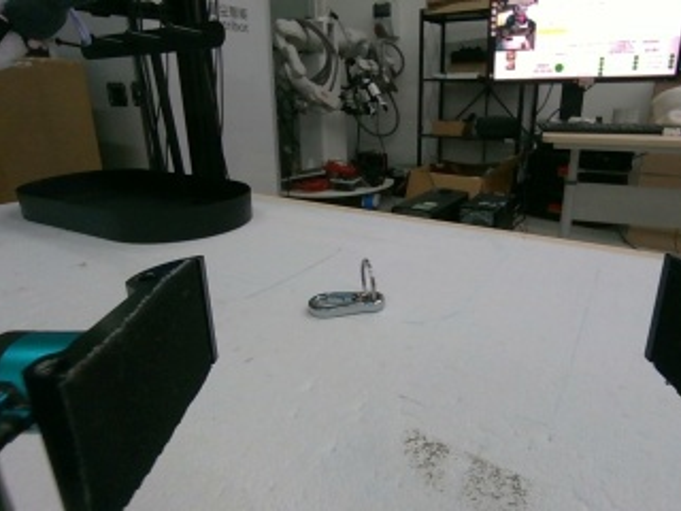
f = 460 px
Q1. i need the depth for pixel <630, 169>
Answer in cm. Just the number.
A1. 203.6

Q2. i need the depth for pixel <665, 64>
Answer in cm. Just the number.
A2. 138.3

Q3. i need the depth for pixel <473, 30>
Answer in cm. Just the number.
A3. 302.8

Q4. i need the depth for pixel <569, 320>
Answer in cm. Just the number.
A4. 26.8

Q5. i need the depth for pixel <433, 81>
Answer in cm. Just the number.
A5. 326.4

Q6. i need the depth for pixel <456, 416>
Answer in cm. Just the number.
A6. 19.5

